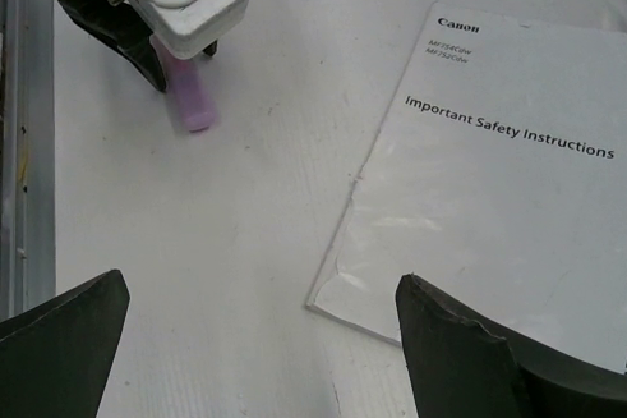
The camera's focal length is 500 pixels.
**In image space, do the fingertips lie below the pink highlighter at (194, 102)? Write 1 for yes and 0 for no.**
1.

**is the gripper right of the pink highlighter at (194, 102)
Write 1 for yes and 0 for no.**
1

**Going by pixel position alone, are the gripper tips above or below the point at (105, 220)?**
In the camera image, the gripper tips are below the point at (105, 220).

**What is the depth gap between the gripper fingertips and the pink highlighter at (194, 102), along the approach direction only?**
It's 204 mm.

